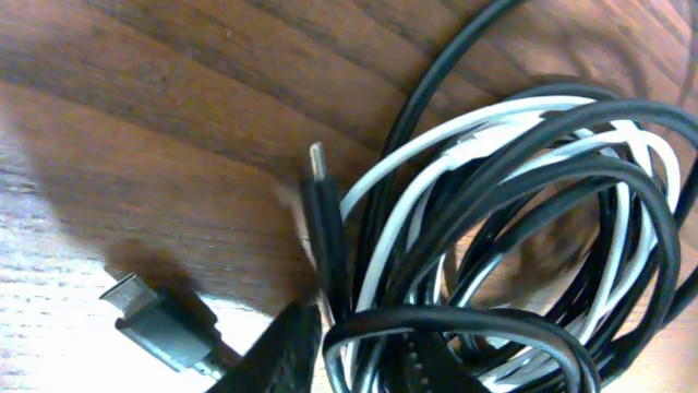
Roughly how far is the point at <506, 189> from the point at <433, 309> in the actual scene?
About 0.028 m.

How far from the camera would you say the point at <433, 309> is?
About 0.067 m.

Range to the point at <586, 117>?
About 0.071 m.

Give the depth of the point at <506, 189> relative to the camera.
About 0.072 m.

